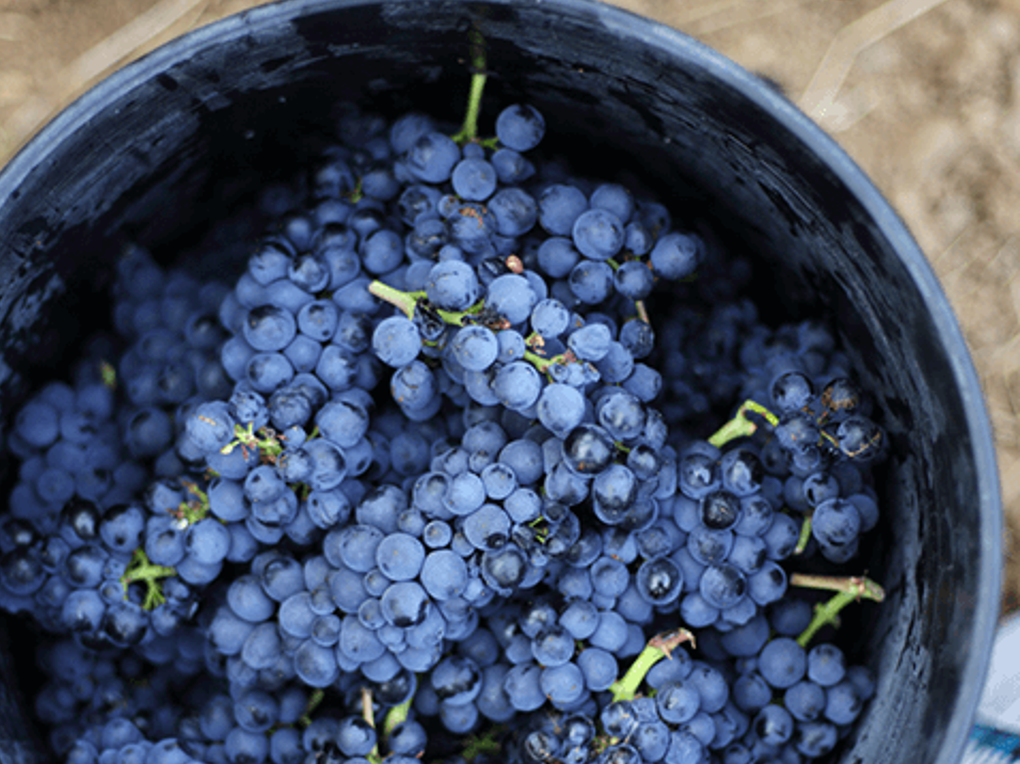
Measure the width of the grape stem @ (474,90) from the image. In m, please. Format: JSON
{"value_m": 0.004}
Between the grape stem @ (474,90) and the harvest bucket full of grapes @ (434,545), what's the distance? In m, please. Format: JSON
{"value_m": 0.133}
